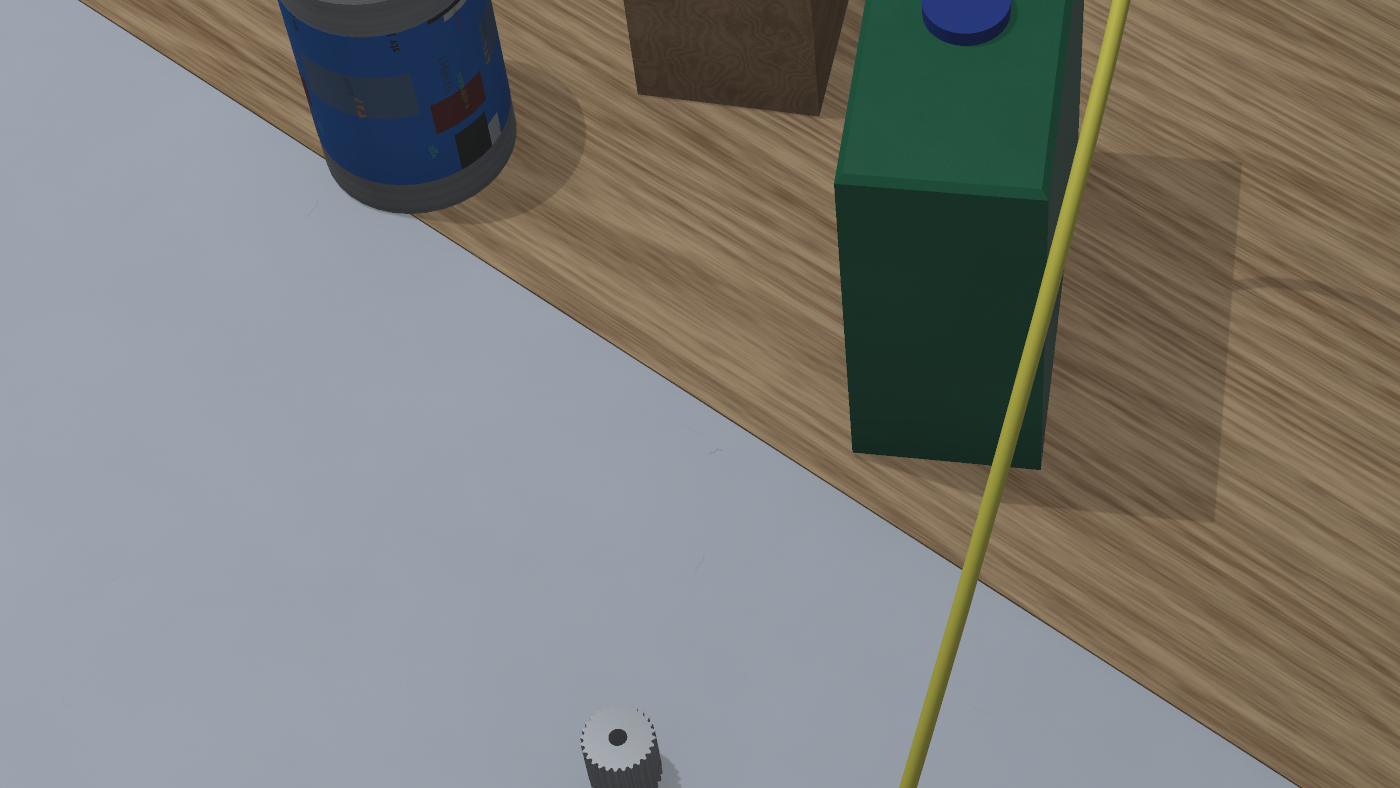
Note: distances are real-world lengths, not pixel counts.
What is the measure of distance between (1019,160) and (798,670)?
0.17 m

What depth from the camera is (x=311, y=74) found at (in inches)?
35.07

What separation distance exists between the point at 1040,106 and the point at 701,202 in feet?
0.60

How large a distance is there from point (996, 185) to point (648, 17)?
0.20 m

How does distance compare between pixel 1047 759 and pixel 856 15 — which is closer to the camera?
pixel 1047 759

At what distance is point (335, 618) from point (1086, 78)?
0.30m

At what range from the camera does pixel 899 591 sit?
33.22 inches

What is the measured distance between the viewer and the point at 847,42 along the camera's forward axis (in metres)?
0.96

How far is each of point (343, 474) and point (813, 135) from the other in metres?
0.19

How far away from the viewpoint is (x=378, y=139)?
90.2cm

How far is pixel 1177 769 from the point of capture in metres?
0.81

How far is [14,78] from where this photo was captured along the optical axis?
979 mm

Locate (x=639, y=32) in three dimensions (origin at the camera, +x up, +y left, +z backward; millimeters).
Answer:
(113, 19, -925)

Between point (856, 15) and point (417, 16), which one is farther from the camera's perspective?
point (856, 15)

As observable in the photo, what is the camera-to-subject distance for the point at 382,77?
2.877ft

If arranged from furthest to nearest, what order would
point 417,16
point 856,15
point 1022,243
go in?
point 856,15
point 417,16
point 1022,243

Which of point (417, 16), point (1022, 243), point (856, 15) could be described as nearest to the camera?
point (1022, 243)

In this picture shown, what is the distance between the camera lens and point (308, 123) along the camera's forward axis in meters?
0.96

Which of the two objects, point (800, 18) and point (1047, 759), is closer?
point (1047, 759)

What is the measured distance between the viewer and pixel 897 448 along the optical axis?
862mm

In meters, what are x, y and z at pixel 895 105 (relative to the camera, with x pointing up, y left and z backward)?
(0.075, -0.051, -0.771)

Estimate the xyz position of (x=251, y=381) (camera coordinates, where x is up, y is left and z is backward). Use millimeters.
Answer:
(4, 137, -903)

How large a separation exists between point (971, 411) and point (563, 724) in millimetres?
146
